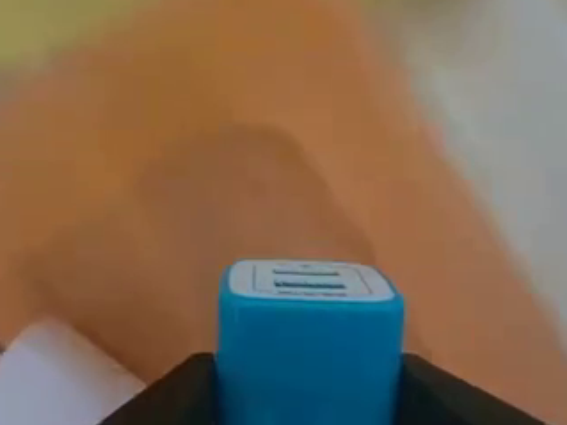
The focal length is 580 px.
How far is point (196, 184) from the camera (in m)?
0.165
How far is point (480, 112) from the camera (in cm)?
16.2
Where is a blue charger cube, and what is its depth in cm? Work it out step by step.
Location: (311, 313)
Endpoints: (218, 388), (395, 395)
Span in pixels = sqrt((395 - 218)^2 + (395 - 388)^2) = 177 px
Real span ≈ 2.9 cm
Distance from the camera = focal length * real span / span in pixels = 580 * 2.9 / 177 = 9.5 cm
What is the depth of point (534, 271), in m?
0.161
